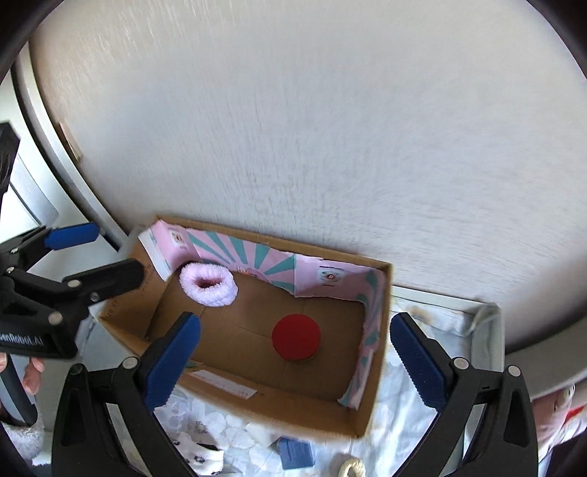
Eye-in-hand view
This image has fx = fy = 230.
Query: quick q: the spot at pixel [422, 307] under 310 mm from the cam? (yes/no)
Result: yes
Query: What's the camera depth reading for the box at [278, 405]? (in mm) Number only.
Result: 165
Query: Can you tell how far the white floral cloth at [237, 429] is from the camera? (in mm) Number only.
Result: 191
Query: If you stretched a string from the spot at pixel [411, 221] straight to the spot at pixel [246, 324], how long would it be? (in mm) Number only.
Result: 218
